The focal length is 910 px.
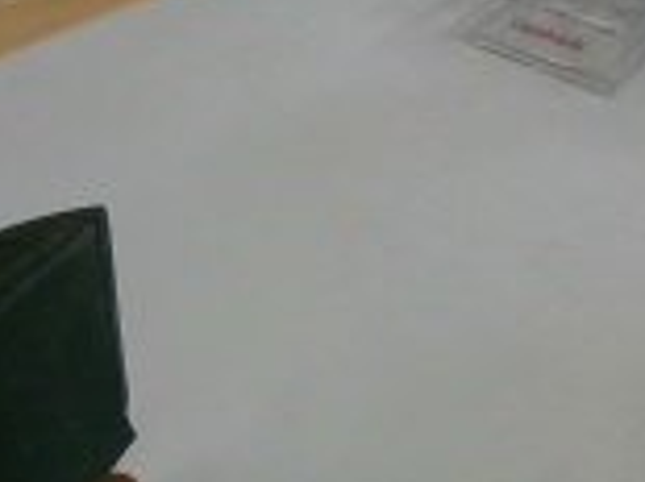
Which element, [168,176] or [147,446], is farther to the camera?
[168,176]

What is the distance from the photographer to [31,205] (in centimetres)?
34.0

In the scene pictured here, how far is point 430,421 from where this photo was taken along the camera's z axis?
10.50 inches

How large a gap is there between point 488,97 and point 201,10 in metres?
0.150

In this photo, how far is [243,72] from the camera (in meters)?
0.410

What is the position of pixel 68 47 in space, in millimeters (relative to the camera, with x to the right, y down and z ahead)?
(-110, -86, 422)

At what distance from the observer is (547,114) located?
1.281ft

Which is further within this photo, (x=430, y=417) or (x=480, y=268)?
(x=480, y=268)

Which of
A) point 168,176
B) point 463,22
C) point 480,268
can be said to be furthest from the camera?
point 463,22

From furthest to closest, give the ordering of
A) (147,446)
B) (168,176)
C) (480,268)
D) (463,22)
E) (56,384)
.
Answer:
(463,22) → (168,176) → (480,268) → (147,446) → (56,384)

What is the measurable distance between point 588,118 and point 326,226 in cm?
13.8

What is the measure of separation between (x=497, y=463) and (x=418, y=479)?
0.024 m

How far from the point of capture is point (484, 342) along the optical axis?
290mm

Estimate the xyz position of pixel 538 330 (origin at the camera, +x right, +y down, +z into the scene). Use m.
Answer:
(0.072, 0.030, 0.294)

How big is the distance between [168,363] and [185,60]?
0.178 meters

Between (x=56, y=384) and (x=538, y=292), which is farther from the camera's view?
(x=538, y=292)

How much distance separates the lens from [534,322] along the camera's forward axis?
11.64 inches

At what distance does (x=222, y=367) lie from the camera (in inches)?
11.15

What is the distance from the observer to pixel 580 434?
262 mm

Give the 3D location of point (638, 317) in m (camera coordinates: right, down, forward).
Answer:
(0.108, 0.026, 0.297)

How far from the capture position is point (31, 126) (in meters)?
0.376

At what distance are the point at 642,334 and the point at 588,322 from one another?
1.8cm

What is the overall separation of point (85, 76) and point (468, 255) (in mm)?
189
